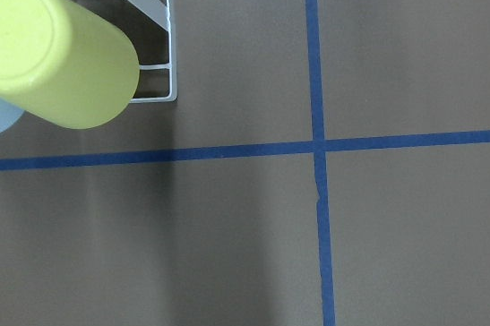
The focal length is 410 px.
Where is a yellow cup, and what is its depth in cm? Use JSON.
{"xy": [70, 64], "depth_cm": 20.4}
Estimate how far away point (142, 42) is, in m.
0.352
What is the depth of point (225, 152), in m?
0.346
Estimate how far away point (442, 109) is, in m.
0.339
